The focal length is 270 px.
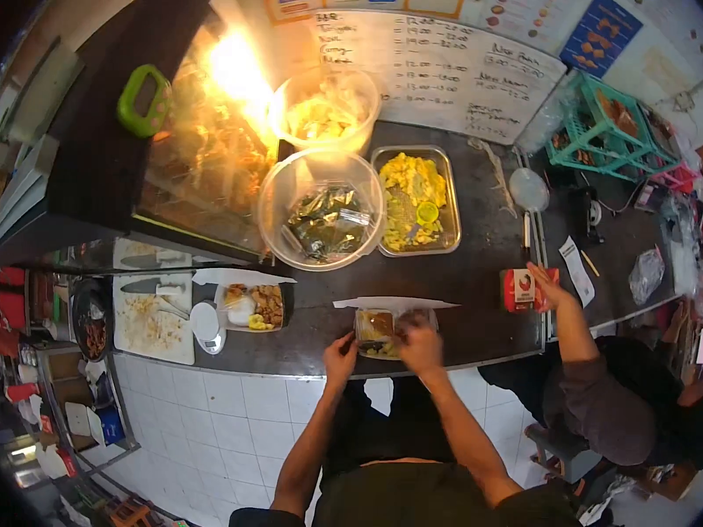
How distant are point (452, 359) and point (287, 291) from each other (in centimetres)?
47.6

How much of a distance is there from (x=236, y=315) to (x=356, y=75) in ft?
2.235

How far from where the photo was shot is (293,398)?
4.611 feet

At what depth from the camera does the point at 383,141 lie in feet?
2.553

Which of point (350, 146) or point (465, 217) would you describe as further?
point (465, 217)

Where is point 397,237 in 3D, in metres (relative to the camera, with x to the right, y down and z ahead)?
(0.116, -0.066, 0.684)

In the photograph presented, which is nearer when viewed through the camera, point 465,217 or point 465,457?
point 465,457

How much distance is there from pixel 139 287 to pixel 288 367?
57.8 centimetres

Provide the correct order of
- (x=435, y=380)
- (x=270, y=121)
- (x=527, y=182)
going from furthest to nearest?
(x=527, y=182), (x=270, y=121), (x=435, y=380)

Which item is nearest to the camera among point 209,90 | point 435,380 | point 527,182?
point 209,90

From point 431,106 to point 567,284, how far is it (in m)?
0.681

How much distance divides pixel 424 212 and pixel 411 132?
27.0cm

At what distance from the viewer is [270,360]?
2.265 ft

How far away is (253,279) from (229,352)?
0.733 ft

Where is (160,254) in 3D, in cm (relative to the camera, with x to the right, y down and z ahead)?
(-60.0, -2.7, 69.5)

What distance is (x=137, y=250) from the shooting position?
69.5cm

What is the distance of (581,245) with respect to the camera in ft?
2.135

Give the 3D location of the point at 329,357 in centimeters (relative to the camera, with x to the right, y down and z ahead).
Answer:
(-5.0, 20.9, 57.8)

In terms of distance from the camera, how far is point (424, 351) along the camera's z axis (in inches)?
19.52

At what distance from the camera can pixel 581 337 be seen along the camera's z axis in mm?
386

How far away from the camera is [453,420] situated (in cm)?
40.3

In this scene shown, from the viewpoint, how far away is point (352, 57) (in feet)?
1.675

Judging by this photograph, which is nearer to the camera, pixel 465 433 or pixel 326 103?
pixel 465 433
